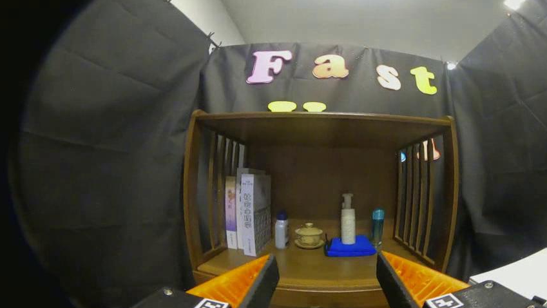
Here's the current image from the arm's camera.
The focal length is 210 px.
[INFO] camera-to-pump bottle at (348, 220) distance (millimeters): 553
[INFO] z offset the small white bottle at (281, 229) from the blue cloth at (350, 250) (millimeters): 79
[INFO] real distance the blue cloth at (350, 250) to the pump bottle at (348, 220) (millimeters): 108
